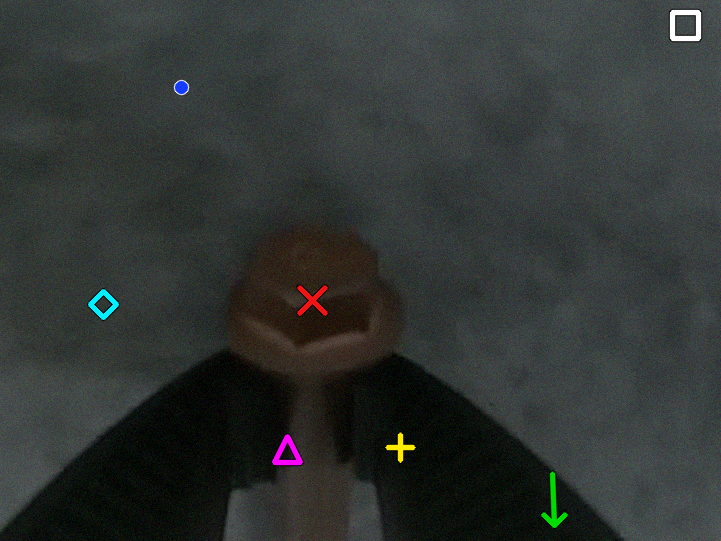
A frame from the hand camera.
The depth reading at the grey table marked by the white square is 11.2 centimeters.
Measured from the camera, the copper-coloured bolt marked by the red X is 11.0 centimeters away.
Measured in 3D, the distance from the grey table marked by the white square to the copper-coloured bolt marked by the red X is 5.6 centimeters.
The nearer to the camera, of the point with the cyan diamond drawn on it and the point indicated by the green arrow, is the point indicated by the green arrow.
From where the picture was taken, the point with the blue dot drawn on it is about 10.8 centimeters away.
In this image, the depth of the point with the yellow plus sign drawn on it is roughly 10.7 centimeters.
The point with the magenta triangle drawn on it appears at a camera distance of 12.1 centimeters.
